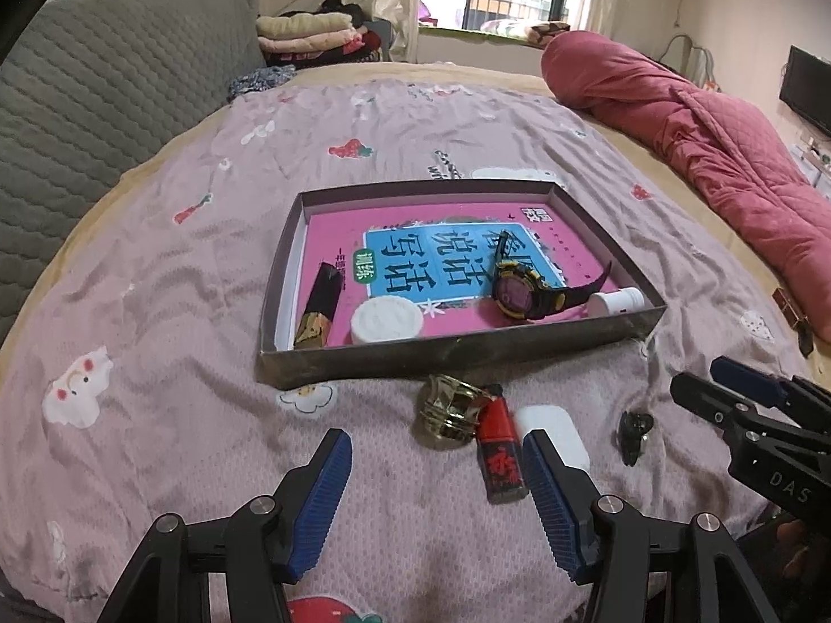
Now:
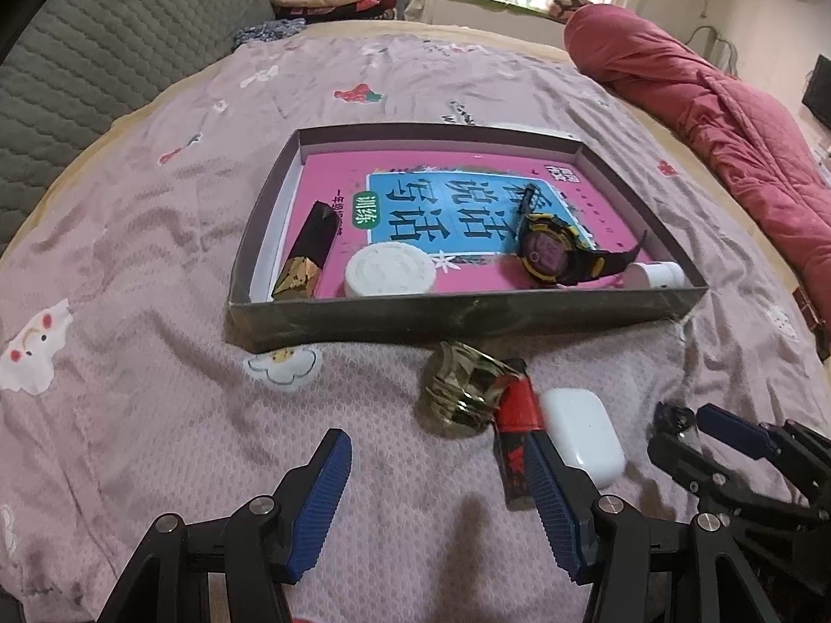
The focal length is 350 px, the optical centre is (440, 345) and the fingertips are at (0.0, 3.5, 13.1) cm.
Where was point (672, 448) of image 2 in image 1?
[636, 449]
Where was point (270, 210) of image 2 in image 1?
[284, 271]
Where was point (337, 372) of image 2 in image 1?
[349, 402]
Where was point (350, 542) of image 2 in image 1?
[364, 533]
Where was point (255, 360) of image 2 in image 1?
[285, 395]
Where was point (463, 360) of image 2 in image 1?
[446, 388]
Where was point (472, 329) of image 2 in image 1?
[456, 362]
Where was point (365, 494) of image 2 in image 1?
[375, 495]
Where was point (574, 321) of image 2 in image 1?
[544, 349]
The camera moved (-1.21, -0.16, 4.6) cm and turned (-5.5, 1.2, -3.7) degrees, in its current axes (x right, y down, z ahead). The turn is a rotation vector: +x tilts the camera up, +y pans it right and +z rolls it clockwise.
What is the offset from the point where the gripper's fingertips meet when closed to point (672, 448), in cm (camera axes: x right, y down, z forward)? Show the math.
In image 1: (636, 449)
Lens distortion: too large to triangulate
Depth by eye ≈ 14.3 cm
Right of the camera ≈ 11.7 cm
Down from the camera ≈ 5.2 cm
From the fingertips = (right, down, depth) - fingertips = (11.7, 5.2, 14.3) - (0.0, 3.5, 13.1) = (11.7, 1.7, 1.2) cm
Between the fingers? no
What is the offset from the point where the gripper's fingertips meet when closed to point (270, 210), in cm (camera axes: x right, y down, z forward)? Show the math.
In image 1: (284, 271)
Lens distortion: too large to triangulate
Depth by eye ≈ 21.0 cm
Right of the camera ≈ -11.8 cm
Down from the camera ≈ -9.3 cm
From the fingertips = (right, down, depth) - fingertips = (-11.8, -9.3, 21.0) - (0.0, 3.5, 13.1) = (-11.8, -12.8, 7.9) cm
Between the fingers? no
